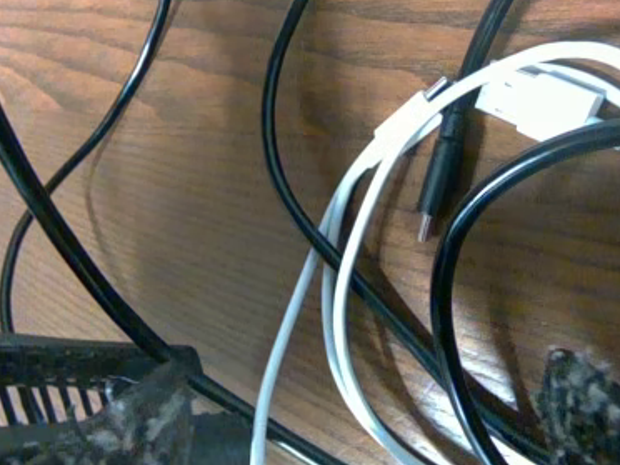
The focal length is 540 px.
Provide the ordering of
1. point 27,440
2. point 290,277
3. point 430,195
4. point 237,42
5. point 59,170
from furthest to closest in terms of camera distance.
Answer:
point 59,170 > point 237,42 > point 290,277 > point 430,195 > point 27,440

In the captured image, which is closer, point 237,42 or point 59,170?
point 237,42

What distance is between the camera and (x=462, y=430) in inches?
4.59

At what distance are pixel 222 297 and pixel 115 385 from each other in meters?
0.04

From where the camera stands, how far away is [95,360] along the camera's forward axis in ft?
0.52

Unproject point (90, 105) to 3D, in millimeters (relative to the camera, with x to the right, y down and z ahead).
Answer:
(-101, -59, 258)

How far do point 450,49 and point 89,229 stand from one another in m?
0.18

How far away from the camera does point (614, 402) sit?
0.234 ft

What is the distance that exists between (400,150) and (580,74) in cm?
4.6

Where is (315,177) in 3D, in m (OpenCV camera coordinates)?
(0.002, -0.016, 0.162)

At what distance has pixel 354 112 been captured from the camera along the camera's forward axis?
15.4 cm

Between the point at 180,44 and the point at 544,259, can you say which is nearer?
the point at 544,259

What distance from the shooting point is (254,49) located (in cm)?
18.5

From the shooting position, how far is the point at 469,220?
0.11 m

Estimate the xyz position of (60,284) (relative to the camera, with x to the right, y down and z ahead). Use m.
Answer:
(-0.117, 0.024, 0.264)

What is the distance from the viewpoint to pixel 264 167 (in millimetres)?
177

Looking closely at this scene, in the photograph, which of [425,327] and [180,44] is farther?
[180,44]

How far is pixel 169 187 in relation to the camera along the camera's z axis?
211mm

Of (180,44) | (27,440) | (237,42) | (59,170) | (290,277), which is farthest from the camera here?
(59,170)

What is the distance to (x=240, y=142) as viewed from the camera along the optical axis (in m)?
0.19

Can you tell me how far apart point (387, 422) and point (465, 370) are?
0.088 ft

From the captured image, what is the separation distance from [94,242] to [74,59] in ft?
0.32

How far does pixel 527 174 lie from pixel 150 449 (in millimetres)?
77
